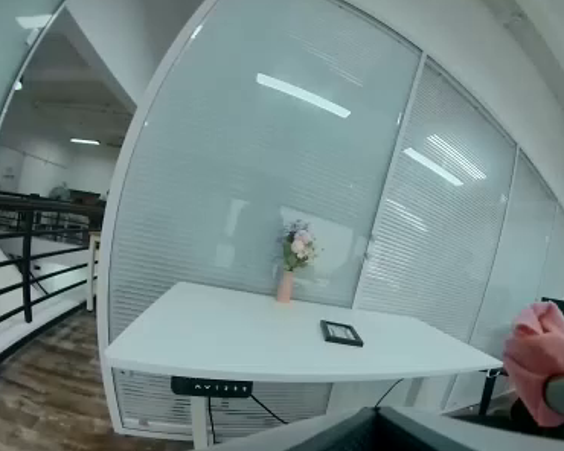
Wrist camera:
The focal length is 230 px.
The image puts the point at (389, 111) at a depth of 1095 mm.
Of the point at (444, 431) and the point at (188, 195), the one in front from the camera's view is the point at (444, 431).
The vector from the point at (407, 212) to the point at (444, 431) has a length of 1203 mm.
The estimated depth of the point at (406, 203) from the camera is 1088 mm.
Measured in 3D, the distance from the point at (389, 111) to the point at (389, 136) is 137 mm.
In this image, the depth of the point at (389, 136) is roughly 1089 mm.
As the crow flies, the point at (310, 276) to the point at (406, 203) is 625 mm.
